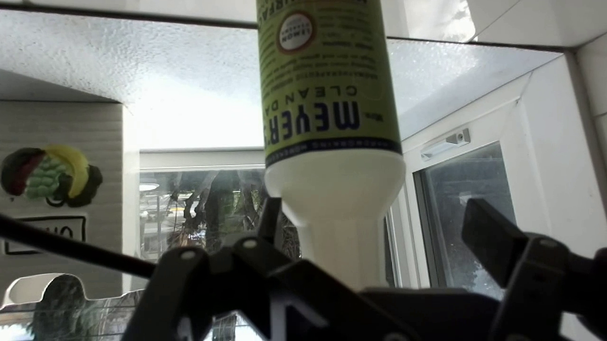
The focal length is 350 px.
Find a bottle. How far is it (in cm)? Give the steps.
Position in the image: (332, 139)
Endpoints: (264, 146), (400, 140)
Span in the image = √((400 - 264)² + (146 - 140)²) = 136 px
True span ≈ 6.2 cm
Depth = focal length × true span / span in the image = 350 × 6.2 / 136 = 16.0 cm
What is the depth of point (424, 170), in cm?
54.8
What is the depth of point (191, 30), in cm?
23.1
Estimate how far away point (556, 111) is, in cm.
32.8
